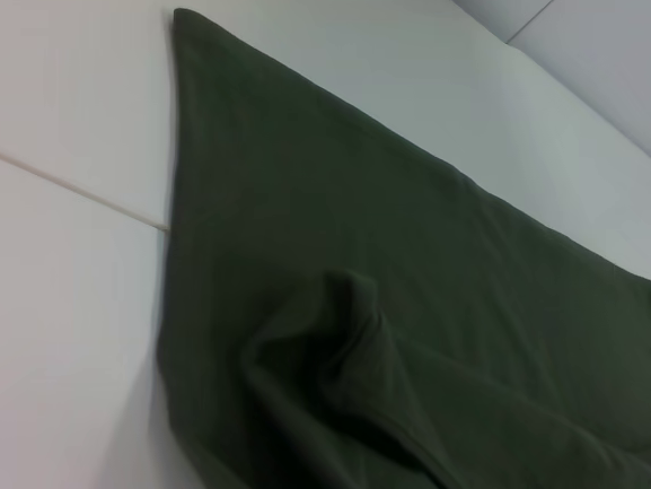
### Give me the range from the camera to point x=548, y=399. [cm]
42.9

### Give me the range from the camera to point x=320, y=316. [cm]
28.2

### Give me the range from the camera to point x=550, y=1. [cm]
87.1

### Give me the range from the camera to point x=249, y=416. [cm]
26.9

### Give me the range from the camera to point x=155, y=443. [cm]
24.0

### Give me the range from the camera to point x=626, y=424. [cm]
47.5

